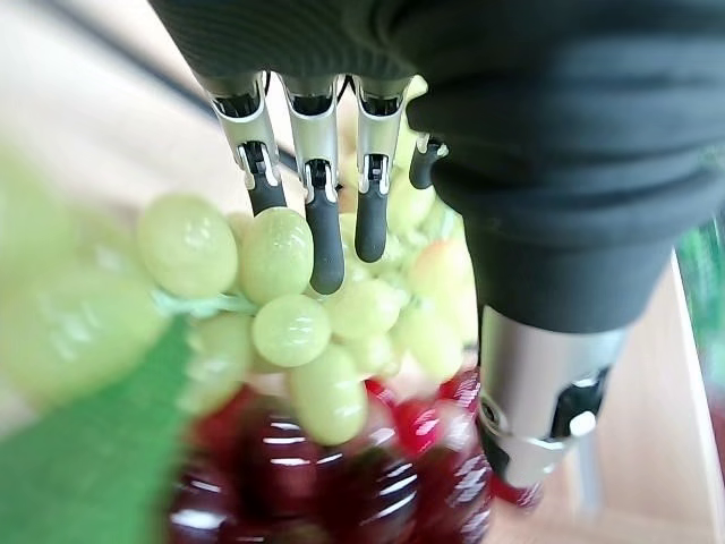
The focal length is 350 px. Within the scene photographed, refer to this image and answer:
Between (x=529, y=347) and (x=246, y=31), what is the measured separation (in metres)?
0.081

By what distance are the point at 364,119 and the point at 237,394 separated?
113 millimetres

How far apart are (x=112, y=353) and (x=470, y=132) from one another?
0.101 metres

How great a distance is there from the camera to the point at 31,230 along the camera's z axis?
9.4 centimetres

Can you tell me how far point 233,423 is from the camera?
13.4 cm

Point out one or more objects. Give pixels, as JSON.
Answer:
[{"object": "green grapes", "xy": [295, 307]}]

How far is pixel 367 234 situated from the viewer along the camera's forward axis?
0.153 metres

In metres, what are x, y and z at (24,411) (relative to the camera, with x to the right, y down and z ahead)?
(-0.083, 0.029, 0.085)

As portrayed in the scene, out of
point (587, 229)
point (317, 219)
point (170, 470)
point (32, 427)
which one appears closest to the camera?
point (587, 229)

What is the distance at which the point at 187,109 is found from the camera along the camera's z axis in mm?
180

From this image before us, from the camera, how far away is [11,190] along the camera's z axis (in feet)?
0.309

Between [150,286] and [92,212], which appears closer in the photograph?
[150,286]

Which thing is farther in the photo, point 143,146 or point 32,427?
point 143,146

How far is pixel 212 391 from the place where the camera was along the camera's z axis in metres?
0.117

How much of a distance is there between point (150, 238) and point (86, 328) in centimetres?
2.8

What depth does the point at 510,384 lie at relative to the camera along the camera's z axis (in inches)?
3.10

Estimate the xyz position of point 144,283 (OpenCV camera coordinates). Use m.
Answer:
(-0.064, -0.002, 0.101)

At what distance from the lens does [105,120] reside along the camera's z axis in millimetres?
147
